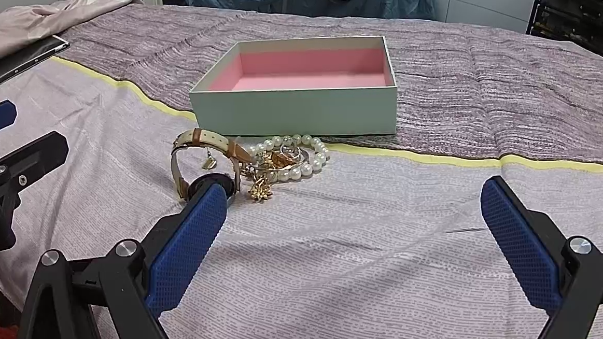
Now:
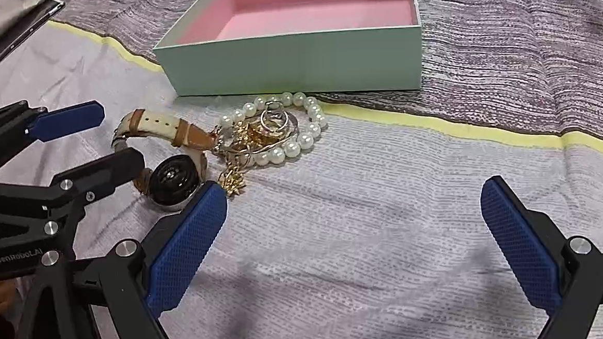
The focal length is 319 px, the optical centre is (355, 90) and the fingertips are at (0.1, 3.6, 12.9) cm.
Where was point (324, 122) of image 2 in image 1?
[327, 154]
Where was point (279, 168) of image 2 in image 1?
[296, 182]
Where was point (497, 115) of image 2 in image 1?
[451, 149]
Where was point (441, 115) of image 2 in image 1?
[411, 149]
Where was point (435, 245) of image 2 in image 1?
[415, 223]
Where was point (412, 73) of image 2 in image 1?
[390, 121]
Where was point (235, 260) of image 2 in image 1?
[272, 238]
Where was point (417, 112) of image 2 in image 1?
[393, 148]
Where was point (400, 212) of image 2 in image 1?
[388, 206]
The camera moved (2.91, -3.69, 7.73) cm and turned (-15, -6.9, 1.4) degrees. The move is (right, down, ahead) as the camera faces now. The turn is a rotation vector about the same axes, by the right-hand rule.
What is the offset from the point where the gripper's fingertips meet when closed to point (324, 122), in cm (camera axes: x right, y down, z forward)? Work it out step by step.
Same point in image 1: (327, 154)
Lens distortion: small
With the camera's turn undone = (327, 154) rotated by (15, 6.9, -1.4) degrees = (366, 70)
Shift in y = 70 − 122 = -52 px
Pixels from centre = 70 − 90 = -20 px
Depth = (focal length × move down − pixels from centre × move ahead) / shift = (319 × (-3.69) − (-20) × 7.73) / (-52) = (-1177.11 − (-154.6)) / (-52) = -1022.51 / (-52) = 19.7 cm
Right of the camera = (x − centre x) × depth / focal length = (324 − 355) × 19.7 / 319 = -1.9 cm
Down from the camera = (y − centre y) × depth / focal length = (122 − 90) × 19.7 / 319 = 2.0 cm
Offset = (right, down, depth) − fingertips = (-1.9, 2.0, 19.7) − (0.1, 3.6, 12.9) = (-2.0, -1.6, 6.8) cm
Would closing now pinch that exact spot? no
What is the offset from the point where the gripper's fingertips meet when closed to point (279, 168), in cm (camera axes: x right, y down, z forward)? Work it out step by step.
Same point in image 1: (296, 182)
Lens distortion: small
With the camera's turn undone = (296, 182) rotated by (15, 6.9, -1.4) degrees = (338, 96)
Shift in y = 96 − 168 = -72 px
Pixels from centre = 96 − 90 = 6 px
Depth = (focal length × move down − pixels from centre × move ahead) / shift = (319 × (-3.69) − 6 × 7.73) / (-72) = (-1177.11 − 46.38) / (-72) = -1223.49 / (-72) = 17.0 cm
Right of the camera ≈ -4.2 cm
Down from the camera ≈ 4.4 cm
Offset = (right, down, depth) − fingertips = (-4.2, 4.4, 17.0) − (0.1, 3.6, 12.9) = (-4.3, 0.8, 4.1) cm
Would closing now pinch that exact spot? no
